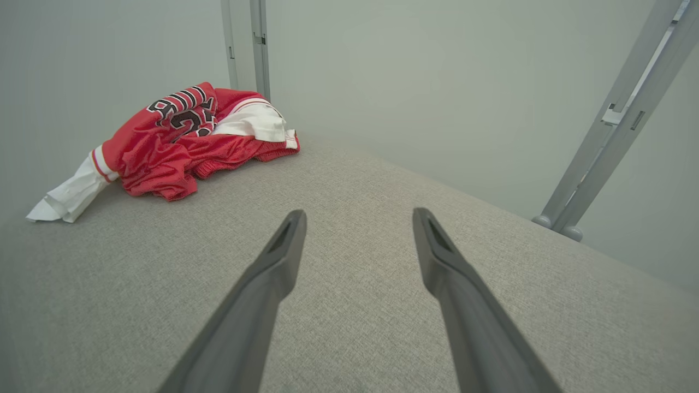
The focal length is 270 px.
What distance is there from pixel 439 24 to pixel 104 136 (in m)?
0.901

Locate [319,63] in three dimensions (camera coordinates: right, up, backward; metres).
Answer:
(-0.090, 0.415, -0.839)

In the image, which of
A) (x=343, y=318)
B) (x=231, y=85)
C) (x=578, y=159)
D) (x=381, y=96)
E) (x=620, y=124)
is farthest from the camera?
(x=231, y=85)

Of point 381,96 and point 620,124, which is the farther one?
point 381,96

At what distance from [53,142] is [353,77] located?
789 millimetres

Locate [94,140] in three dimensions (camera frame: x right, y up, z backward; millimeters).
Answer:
(-674, 148, -694)

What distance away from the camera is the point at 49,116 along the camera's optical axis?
60.9 cm

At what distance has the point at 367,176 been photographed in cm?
41.3

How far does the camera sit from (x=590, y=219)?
0.565 metres

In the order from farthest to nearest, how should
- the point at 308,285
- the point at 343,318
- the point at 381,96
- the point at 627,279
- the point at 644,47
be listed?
the point at 381,96, the point at 644,47, the point at 627,279, the point at 308,285, the point at 343,318

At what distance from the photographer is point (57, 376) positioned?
7.04 inches

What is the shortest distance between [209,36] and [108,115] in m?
0.367

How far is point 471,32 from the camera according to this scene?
1.865ft

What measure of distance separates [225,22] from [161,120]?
702mm

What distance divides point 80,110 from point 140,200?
0.574m

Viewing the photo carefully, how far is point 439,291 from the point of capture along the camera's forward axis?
0.081m

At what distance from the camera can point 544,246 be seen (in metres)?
0.314

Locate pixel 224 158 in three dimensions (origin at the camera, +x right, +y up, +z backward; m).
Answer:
(-0.173, 0.052, -0.375)

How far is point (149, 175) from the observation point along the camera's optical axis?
1.025 ft

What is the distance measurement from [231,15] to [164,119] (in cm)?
72.8

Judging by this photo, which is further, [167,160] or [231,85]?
[231,85]

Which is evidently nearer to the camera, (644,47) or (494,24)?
(644,47)

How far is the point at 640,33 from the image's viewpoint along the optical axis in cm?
41.6
